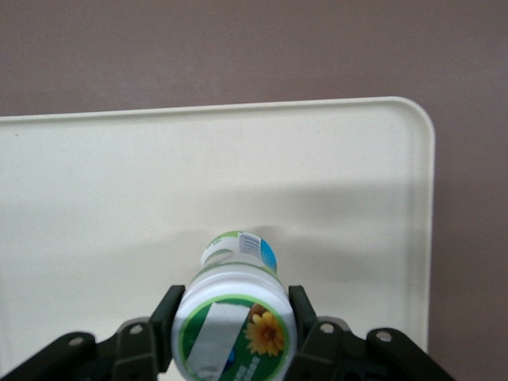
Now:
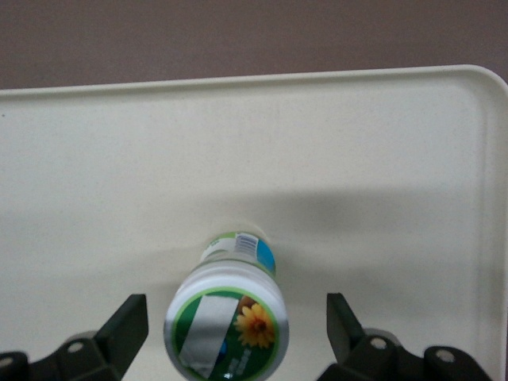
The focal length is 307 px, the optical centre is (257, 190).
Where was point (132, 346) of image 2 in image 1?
on the gripper
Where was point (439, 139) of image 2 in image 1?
[374, 155]
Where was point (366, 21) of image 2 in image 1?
[313, 58]
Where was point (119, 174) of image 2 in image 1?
[112, 183]
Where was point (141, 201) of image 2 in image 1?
[130, 205]
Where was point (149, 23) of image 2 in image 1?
[135, 59]
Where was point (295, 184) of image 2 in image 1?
[256, 192]
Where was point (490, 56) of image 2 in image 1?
[415, 88]
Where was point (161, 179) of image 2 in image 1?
[146, 188]
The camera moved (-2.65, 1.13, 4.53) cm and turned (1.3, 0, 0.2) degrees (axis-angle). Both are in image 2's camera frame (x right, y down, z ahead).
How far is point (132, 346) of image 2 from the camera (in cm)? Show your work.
In image 1: it moves with the camera, so can't triangulate
Depth ≈ 12.2 cm
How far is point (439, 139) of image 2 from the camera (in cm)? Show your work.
In image 1: (374, 155)
Lens distortion: small
Corrected for the turn = (374, 155) rotated by (-1.3, 0, -0.2) degrees = (374, 162)
Shift in x = 374 − 439 = -65 px
Pixels from centre = 374 − 257 = 117 px
Depth = (focal length × move right − pixels from centre × move ahead) / shift = (307 × (-2.65) − 117 × 4.53) / (-65) = (-813.55 − 530.01) / (-65) = -1343.56 / (-65) = 20.7 cm
